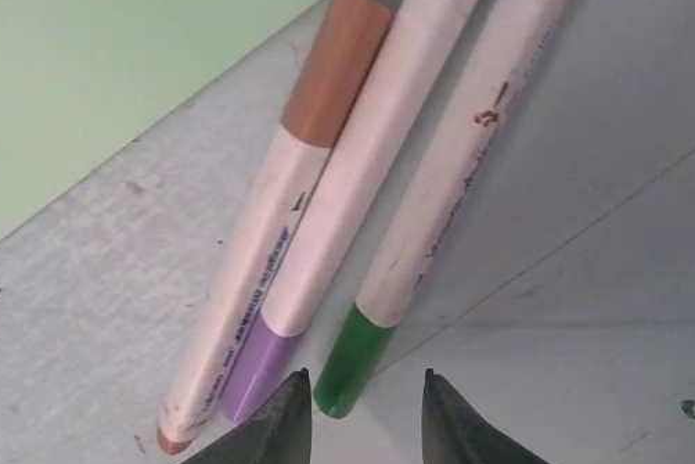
Query: How far the fingers are from the teal-capped marker at 339,381? Round it.
Result: 1 centimetre.
